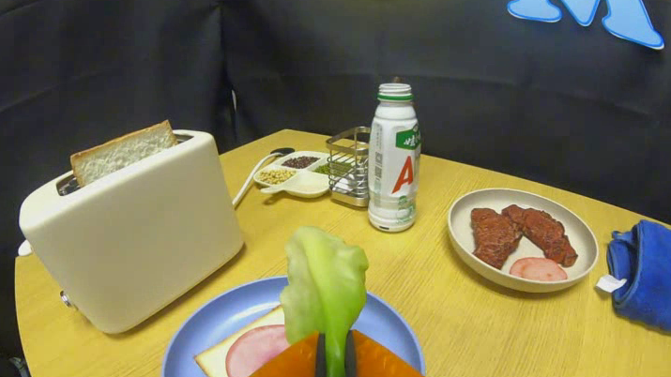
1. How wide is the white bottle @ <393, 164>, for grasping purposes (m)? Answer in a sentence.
The white bottle @ <393, 164> is roughly 0.059 m across.
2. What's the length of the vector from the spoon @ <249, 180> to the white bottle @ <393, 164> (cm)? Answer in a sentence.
A straight line from the spoon @ <249, 180> to the white bottle @ <393, 164> would be 29.0 cm long.
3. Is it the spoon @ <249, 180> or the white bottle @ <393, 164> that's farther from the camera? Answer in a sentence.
Of the spoon @ <249, 180> and the white bottle @ <393, 164>, the camera is farther from the spoon.
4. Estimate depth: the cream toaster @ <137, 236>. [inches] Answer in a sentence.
The estimated depth of the cream toaster @ <137, 236> from the camera is 9.6 in.
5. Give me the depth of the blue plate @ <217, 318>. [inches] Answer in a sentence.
Measured from the camera, the blue plate @ <217, 318> is 10.7 in away.
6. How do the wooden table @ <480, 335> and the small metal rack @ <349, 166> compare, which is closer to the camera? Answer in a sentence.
In this photo, of the wooden table @ <480, 335> and the small metal rack @ <349, 166>, the one closer to the camera is the wooden table.
